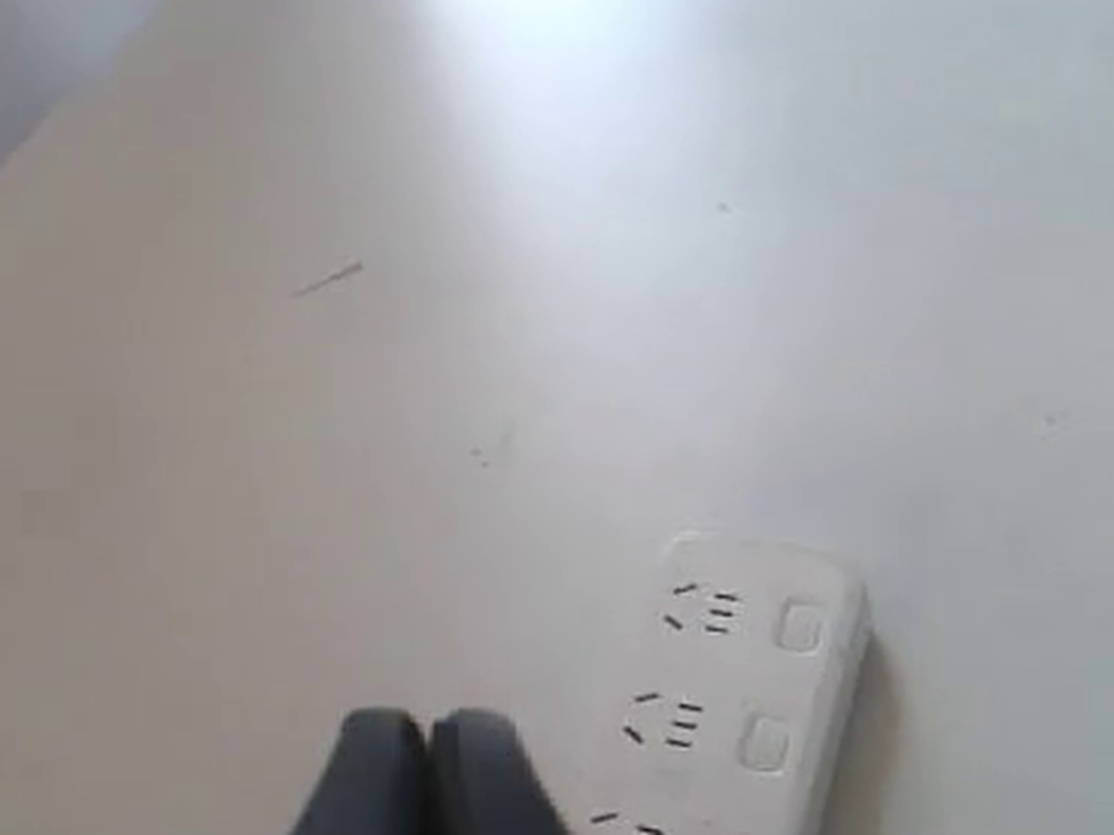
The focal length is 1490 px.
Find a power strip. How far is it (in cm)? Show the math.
Position in the image: (708, 769)
Edge pixels: (594, 744), (820, 804)
Apparent span = √((820 - 594)² + (804 - 744)²) = 234 px
True span ≈ 7.0 cm
Depth = focal length · true span / apparent span = 1490 · 7.0 / 234 = 44.6 cm
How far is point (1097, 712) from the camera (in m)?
0.441
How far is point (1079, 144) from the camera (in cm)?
60.0
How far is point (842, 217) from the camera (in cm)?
61.2
